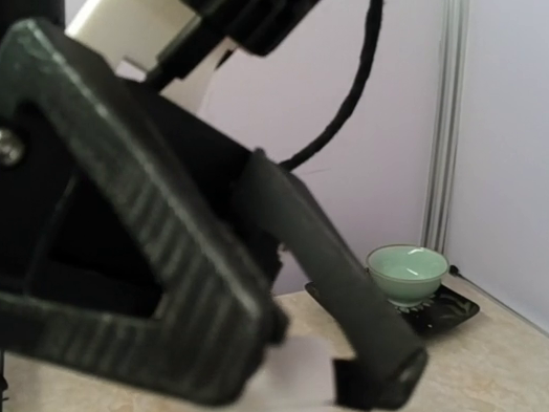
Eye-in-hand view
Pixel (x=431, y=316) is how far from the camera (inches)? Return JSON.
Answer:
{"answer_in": 29.0}
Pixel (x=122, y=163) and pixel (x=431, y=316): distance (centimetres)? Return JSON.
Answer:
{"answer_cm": 72.2}
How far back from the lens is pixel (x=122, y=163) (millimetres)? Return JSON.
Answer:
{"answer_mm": 78}
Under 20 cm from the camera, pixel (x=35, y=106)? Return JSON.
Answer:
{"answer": true}
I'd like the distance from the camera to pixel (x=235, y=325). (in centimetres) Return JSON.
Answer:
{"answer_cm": 6.5}
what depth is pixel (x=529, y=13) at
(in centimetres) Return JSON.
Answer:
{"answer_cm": 71.4}
